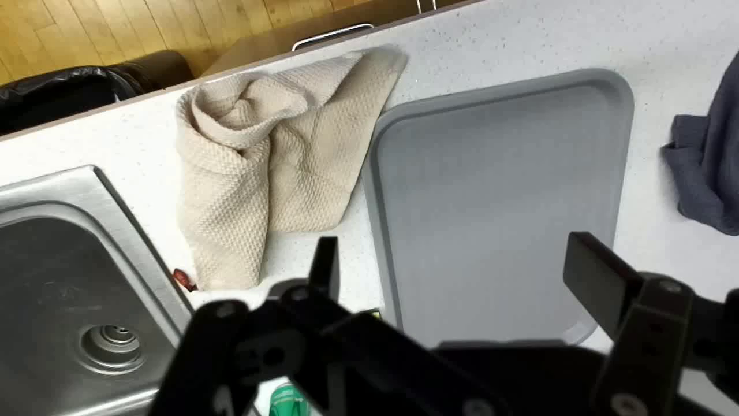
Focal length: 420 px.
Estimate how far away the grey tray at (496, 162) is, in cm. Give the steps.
True span ≈ 30.5 cm
Edge pixels: (369, 210), (618, 205)
Span in pixels = √((618 - 369)² + (210 - 205)²) = 249 px
Depth = focal length × true span / span in pixels = 420 × 30.5 / 249 = 51.4 cm
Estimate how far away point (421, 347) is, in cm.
8.8
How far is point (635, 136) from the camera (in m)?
0.483
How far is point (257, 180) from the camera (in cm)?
41.0
